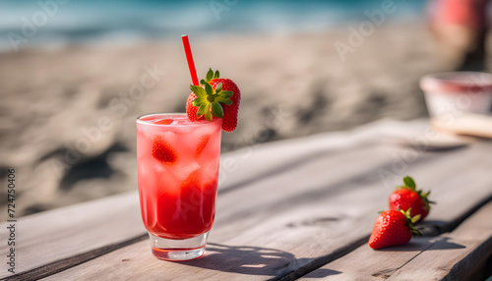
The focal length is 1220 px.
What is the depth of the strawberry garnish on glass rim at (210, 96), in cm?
107.8
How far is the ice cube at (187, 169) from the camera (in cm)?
108.8
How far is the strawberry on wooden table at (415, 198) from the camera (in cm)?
117.9
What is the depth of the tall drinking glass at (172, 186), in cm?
109.1
